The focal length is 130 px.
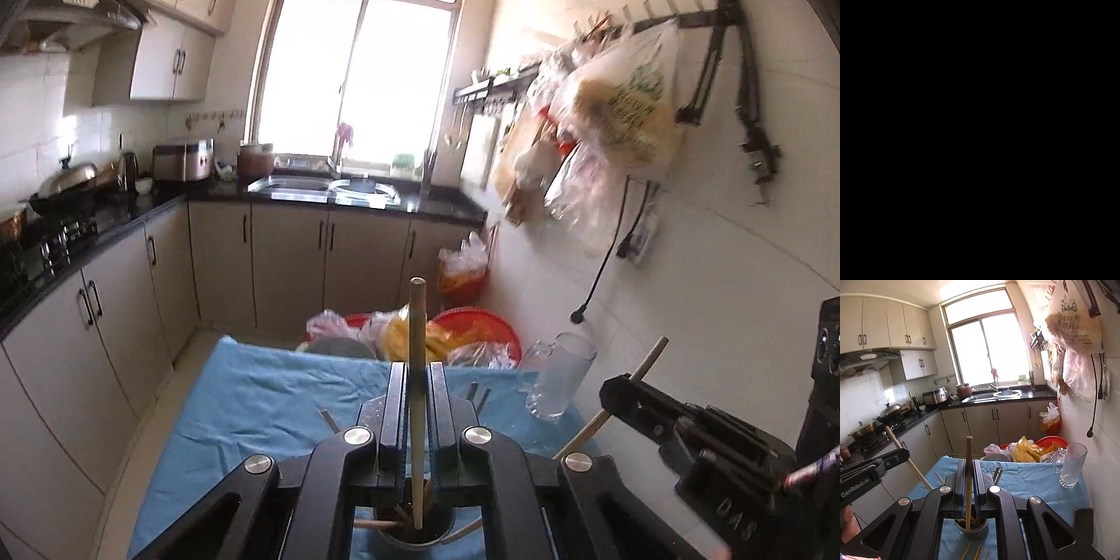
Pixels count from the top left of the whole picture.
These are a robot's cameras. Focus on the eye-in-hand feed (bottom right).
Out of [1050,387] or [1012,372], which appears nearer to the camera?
[1050,387]

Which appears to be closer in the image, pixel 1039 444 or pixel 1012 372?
pixel 1039 444

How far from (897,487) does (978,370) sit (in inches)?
75.78

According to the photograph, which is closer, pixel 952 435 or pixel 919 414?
pixel 919 414

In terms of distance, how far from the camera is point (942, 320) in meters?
1.69

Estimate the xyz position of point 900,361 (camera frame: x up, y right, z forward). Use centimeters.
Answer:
(77.6, -98.7, 133.9)

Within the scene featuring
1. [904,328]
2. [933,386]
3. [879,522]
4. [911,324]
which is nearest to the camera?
[879,522]

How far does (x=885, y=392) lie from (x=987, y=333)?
66.81 inches

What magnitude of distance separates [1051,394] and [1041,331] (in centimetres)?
100.0

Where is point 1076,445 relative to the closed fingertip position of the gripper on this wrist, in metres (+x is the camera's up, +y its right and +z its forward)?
(-0.035, 0.348, 0.235)

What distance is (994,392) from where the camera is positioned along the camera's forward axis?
6.078 ft

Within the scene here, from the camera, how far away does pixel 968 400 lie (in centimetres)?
172.3

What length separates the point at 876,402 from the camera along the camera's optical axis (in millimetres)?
1269

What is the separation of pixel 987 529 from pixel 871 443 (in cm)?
122.7

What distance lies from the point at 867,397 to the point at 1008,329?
212.1cm

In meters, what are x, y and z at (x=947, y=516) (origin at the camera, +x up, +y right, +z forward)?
(-0.058, -0.018, 0.062)

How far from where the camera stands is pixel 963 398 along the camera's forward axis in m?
1.90

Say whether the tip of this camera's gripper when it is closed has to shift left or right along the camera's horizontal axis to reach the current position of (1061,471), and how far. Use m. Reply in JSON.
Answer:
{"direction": "right", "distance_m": 0.324}

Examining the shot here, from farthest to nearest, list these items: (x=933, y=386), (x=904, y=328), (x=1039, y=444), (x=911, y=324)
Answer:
(x=933, y=386)
(x=911, y=324)
(x=904, y=328)
(x=1039, y=444)

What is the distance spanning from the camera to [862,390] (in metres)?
1.06

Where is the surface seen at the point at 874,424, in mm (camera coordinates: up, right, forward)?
(-23, -1000, 976)

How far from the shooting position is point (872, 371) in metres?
1.18

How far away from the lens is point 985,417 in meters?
1.56

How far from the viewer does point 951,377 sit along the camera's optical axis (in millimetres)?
2059

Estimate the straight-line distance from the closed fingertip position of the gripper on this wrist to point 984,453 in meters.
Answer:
1.70

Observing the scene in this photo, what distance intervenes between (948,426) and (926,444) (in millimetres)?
441

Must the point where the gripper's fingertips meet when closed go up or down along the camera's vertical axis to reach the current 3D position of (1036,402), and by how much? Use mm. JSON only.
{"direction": "up", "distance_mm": 238}
